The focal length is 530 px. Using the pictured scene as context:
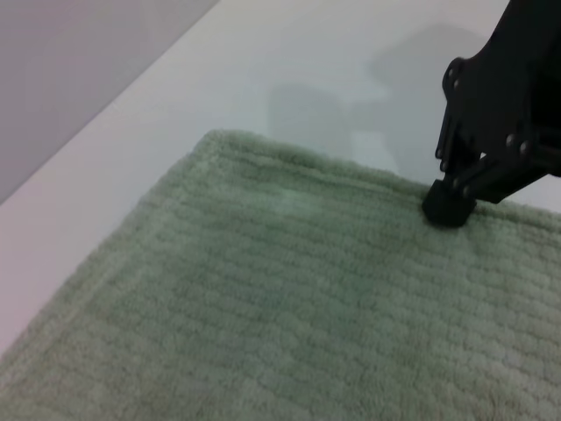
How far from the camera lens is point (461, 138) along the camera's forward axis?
26.0 centimetres

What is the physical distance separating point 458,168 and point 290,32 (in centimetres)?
24.1

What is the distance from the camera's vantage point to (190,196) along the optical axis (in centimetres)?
32.0

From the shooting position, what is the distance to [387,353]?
242 mm

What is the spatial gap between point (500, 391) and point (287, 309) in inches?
3.91

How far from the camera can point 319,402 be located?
0.230 metres

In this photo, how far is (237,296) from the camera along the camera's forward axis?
0.271 meters

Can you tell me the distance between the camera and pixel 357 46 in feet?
1.408

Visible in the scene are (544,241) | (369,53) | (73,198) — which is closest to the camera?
(544,241)

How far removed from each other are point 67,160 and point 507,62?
0.895 ft

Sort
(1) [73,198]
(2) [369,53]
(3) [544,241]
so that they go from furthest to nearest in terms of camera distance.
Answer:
(2) [369,53], (1) [73,198], (3) [544,241]

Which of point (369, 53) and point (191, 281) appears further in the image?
point (369, 53)

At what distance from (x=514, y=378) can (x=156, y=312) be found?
0.167 metres

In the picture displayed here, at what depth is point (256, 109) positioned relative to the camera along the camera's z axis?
0.382m

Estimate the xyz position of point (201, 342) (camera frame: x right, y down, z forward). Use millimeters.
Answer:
(-35, 62, 254)

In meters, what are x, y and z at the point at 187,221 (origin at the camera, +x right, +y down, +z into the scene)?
(-0.051, 0.005, 0.308)

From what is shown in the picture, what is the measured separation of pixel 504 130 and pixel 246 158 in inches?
6.15

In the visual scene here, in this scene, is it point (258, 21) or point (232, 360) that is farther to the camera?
point (258, 21)

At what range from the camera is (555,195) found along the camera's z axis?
11.97 inches

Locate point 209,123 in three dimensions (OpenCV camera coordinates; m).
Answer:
(-0.046, -0.063, 0.376)

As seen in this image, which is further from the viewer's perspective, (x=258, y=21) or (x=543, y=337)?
(x=258, y=21)

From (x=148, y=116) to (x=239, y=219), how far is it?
0.432ft

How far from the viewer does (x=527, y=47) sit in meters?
0.216
